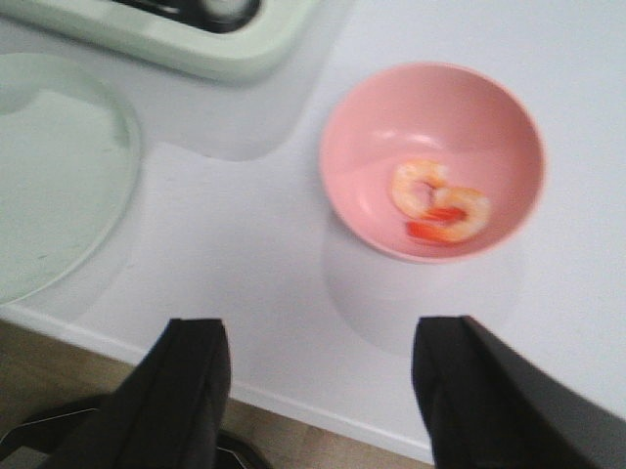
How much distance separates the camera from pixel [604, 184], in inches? 13.8 in
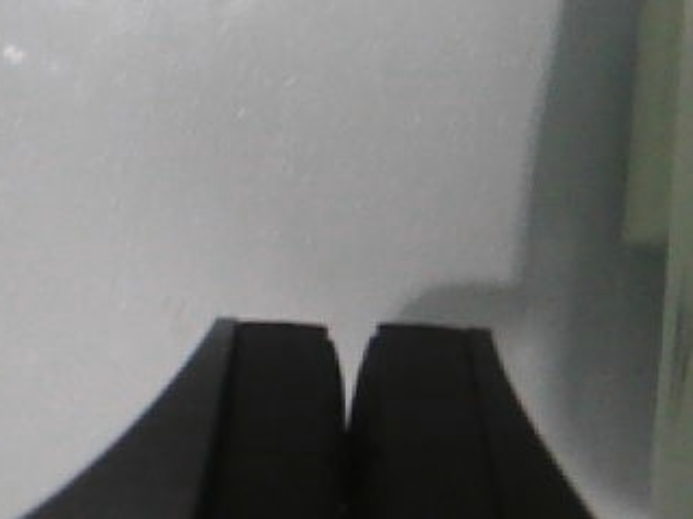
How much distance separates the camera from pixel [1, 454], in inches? 11.4 in
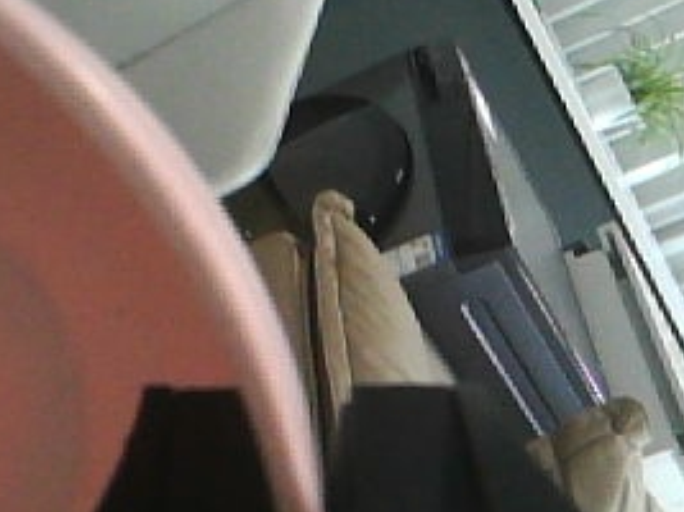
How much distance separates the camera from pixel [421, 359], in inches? 62.9 in
